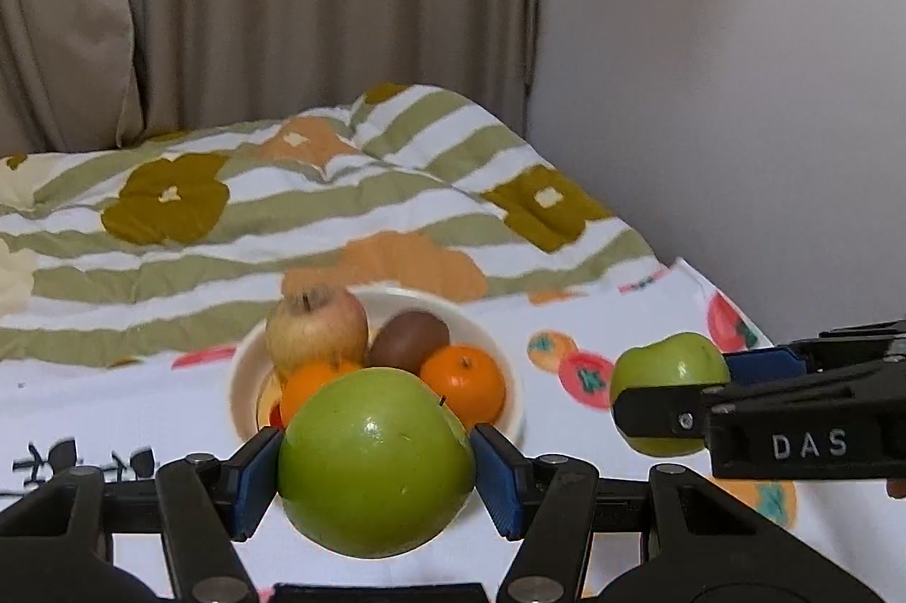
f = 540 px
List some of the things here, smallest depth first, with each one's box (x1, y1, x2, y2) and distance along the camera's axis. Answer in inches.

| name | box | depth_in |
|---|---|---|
| orange fruit | [279, 360, 363, 425] | 11.7 |
| orange fruit | [420, 344, 506, 430] | 13.0 |
| white bowl | [228, 286, 524, 444] | 14.5 |
| brown kiwi | [366, 310, 450, 375] | 14.6 |

